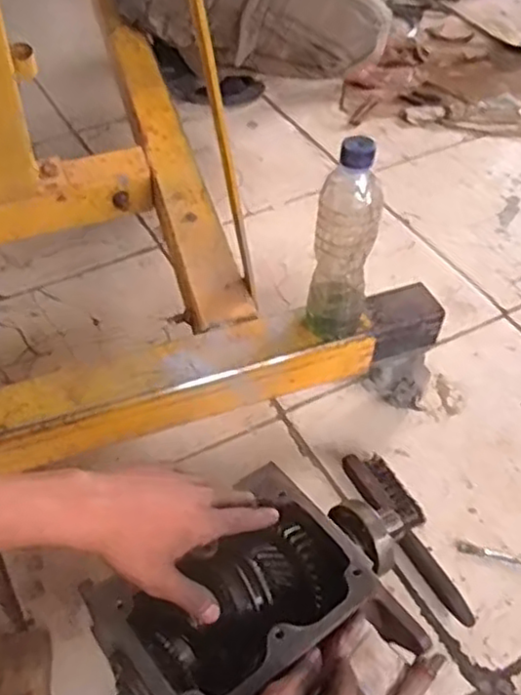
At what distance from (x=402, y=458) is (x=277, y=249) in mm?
438

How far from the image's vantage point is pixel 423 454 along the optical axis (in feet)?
2.89

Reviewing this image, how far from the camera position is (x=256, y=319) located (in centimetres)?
80.4

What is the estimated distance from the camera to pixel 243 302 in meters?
0.83

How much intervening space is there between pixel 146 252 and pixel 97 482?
0.74m

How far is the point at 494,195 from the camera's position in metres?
1.26

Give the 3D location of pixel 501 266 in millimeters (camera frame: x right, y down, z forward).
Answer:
(391, -129, 1134)

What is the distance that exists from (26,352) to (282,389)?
407 mm

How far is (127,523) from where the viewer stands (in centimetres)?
42.0

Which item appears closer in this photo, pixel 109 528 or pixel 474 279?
pixel 109 528

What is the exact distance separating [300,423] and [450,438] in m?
0.20

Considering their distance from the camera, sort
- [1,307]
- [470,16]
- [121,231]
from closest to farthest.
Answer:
1. [1,307]
2. [121,231]
3. [470,16]

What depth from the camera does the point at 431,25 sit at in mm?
1658

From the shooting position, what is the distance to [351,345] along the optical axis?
31.56 inches

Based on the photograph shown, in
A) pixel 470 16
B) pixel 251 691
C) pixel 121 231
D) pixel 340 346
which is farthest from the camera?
pixel 470 16

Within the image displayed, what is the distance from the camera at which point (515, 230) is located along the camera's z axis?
119.3 cm

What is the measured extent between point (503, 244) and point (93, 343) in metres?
0.70

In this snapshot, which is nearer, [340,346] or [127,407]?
[127,407]

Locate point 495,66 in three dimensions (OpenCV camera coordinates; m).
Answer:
(0.510, -0.609, 1.554)

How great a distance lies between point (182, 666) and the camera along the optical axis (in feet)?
1.76

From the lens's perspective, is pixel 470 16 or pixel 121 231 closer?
pixel 121 231

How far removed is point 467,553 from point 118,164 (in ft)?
2.36

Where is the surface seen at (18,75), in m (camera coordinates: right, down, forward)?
(-0.284, -0.317, 0.796)
